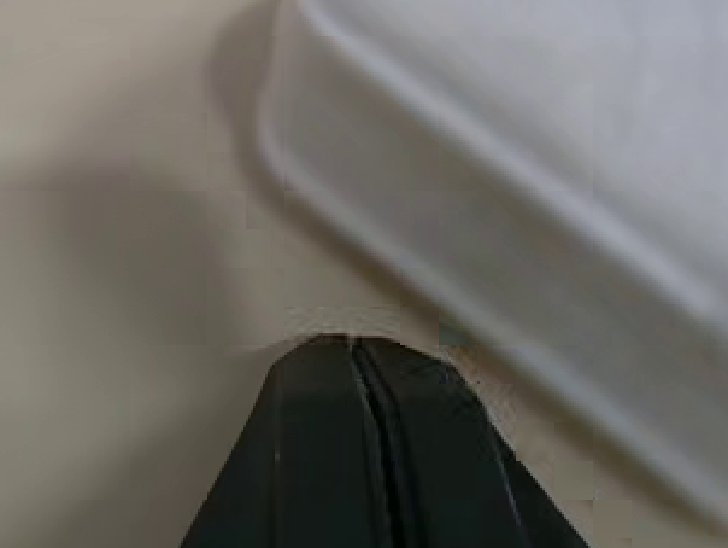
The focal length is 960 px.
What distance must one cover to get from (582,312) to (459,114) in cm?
2.1

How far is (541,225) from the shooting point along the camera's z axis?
0.275ft

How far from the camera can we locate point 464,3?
0.087m

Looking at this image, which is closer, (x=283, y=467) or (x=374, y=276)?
(x=283, y=467)

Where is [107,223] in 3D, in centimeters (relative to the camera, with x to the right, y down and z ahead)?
(-2.9, -0.6, 10.5)

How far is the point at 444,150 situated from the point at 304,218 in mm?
26

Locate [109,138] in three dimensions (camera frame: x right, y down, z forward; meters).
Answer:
(-0.030, -0.016, 0.110)

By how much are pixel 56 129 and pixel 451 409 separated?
2.41 inches

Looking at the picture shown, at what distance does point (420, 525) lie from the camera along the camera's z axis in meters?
0.064

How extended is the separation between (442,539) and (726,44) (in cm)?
5.4

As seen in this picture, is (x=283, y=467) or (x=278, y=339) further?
(x=278, y=339)

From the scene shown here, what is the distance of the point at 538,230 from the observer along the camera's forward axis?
8.4 centimetres

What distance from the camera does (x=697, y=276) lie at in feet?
0.256

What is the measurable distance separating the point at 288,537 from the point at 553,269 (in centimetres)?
3.7

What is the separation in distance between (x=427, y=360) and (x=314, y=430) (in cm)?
1.8

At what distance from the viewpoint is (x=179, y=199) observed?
108mm

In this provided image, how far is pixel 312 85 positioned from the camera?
0.302ft

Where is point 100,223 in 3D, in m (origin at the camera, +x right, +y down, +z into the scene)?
(-0.029, -0.006, 0.105)

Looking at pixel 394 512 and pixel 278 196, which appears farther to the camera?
pixel 278 196

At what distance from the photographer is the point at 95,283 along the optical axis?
0.101 m

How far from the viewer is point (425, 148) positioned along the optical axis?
0.087 m
